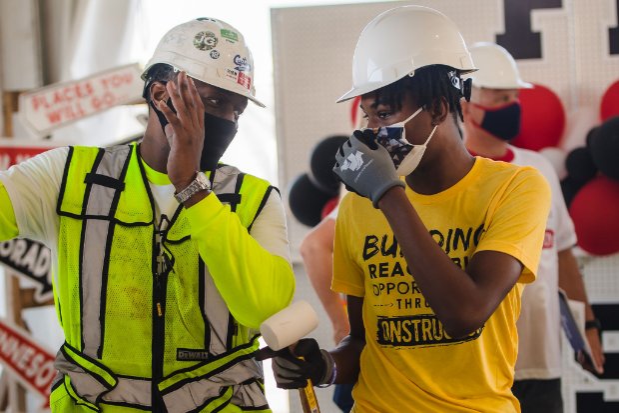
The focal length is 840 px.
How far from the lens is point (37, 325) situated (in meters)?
5.39

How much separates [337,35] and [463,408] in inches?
133

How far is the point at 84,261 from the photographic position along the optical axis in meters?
2.14

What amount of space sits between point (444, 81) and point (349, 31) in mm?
2860

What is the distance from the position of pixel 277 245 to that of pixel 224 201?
18 centimetres

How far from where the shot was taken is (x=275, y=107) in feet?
16.5

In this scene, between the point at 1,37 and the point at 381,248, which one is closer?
the point at 381,248

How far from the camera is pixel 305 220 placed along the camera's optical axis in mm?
4938

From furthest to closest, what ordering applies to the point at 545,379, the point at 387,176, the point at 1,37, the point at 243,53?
the point at 1,37, the point at 545,379, the point at 243,53, the point at 387,176

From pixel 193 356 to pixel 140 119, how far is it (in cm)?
244

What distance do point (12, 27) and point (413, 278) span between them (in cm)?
425

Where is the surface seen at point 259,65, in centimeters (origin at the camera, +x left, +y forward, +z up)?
(35, 594, 99)

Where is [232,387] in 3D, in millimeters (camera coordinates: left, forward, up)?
(197, 2152, -460)

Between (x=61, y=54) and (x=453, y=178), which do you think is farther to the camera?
(x=61, y=54)

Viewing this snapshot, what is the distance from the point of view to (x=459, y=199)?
2098 mm

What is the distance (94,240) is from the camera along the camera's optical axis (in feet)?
7.02

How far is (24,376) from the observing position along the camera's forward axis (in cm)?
494

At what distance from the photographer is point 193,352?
2123 mm

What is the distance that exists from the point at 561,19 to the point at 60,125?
296 cm

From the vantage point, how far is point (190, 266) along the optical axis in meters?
2.14

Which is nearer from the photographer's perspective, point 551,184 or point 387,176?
point 387,176

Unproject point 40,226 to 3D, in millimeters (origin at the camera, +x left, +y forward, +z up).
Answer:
(693, 2176, -51)

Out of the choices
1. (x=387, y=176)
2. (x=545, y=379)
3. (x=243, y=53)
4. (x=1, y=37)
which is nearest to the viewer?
(x=387, y=176)
